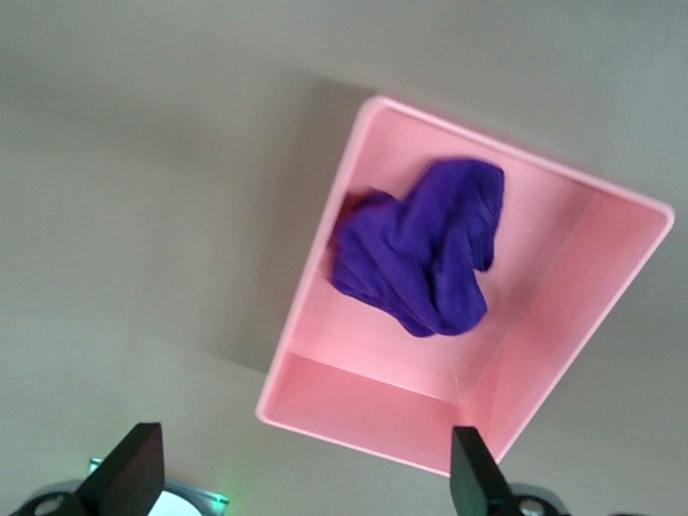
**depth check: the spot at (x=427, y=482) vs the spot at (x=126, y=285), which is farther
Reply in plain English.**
That's the spot at (x=427, y=482).

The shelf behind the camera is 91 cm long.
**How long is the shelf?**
91 cm

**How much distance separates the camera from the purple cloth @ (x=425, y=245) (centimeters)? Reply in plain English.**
It's 45.1 cm away.

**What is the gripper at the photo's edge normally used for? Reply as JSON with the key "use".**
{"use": "grasping objects"}

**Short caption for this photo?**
Purple cloth in a pink bin

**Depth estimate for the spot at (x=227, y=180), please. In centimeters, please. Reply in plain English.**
The depth is 46.8 cm.

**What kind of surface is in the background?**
A plain, smooth grey surface

